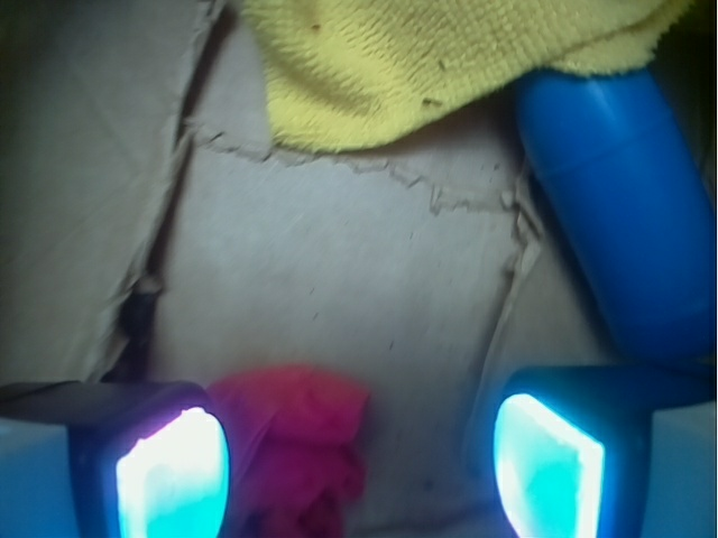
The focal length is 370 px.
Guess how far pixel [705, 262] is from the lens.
Approximately 75 mm

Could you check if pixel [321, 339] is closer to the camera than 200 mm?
Yes

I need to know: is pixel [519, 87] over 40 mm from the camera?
Yes

